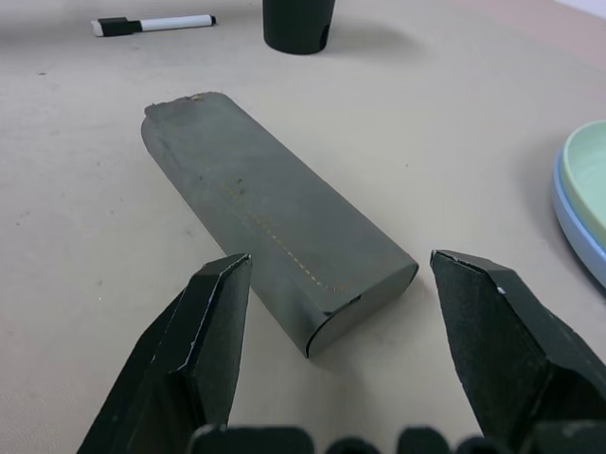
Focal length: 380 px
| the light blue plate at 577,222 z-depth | 0.174 m |
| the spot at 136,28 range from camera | 0.320 m |
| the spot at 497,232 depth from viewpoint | 0.197 m |
